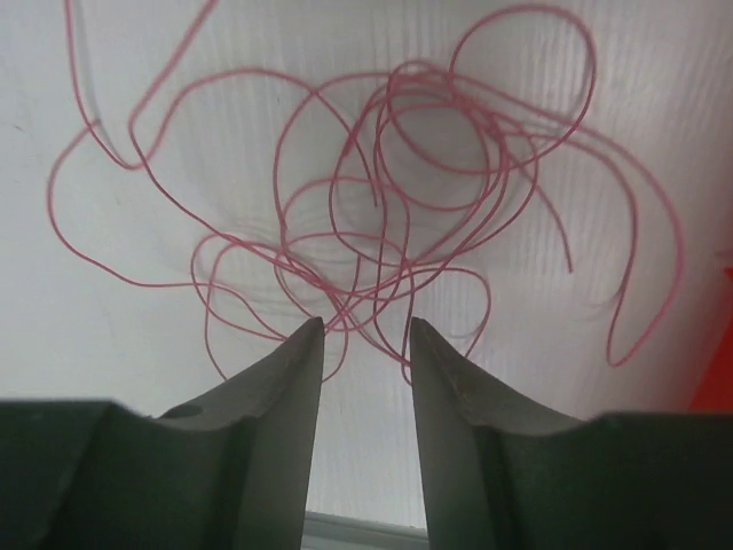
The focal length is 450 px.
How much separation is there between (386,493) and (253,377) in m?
0.20

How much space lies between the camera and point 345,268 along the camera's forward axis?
19.4cm

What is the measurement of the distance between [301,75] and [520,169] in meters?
0.08

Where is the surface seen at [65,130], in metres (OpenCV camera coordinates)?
(-0.131, -0.062, 0.187)

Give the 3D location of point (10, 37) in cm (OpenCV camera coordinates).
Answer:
(-14.2, -9.2, 17.2)

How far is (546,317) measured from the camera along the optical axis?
189mm

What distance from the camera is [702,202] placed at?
0.15 metres

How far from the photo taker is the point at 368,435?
23.9 cm

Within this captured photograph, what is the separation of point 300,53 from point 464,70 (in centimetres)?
5.6

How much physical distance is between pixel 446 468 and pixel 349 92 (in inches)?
5.02

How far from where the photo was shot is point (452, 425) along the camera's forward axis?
2.95 inches

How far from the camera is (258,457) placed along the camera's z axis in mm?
65

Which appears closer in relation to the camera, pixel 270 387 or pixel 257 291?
pixel 270 387

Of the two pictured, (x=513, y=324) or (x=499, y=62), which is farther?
(x=513, y=324)

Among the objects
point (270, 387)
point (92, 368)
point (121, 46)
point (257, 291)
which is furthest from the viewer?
point (92, 368)

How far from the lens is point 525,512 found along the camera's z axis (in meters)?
0.05

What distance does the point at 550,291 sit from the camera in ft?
0.60

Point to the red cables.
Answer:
[367, 292]
